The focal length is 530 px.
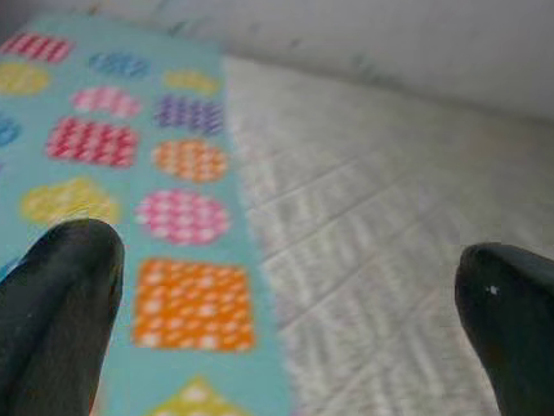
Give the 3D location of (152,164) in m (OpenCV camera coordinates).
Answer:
(-0.197, -0.069, 0.828)

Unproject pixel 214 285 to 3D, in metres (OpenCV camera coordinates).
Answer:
(-0.076, 0.095, 0.639)

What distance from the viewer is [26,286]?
0.072 m

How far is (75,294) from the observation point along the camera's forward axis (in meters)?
0.074

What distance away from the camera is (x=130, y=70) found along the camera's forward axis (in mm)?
1094

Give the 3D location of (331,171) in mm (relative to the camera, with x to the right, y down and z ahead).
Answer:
(102, -66, 983)

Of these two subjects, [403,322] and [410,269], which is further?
[410,269]

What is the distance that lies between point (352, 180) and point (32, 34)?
0.741m

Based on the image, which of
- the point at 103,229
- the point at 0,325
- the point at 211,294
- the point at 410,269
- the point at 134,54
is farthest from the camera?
the point at 134,54

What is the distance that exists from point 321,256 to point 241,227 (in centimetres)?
12.2

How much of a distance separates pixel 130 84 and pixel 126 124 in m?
0.168

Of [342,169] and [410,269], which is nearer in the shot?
[410,269]

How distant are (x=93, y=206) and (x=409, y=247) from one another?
18.97 inches

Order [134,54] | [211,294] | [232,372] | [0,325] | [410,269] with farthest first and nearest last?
[134,54], [410,269], [211,294], [232,372], [0,325]

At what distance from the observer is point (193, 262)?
2.180 feet

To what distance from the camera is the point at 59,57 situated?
1.045 metres

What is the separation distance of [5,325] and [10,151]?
2.534ft

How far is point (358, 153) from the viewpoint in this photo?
1085 mm

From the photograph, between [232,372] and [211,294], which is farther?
[211,294]

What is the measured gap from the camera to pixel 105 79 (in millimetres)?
1024

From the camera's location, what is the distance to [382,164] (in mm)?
1075

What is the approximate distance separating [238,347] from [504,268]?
1.668 ft

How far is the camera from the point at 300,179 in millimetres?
925
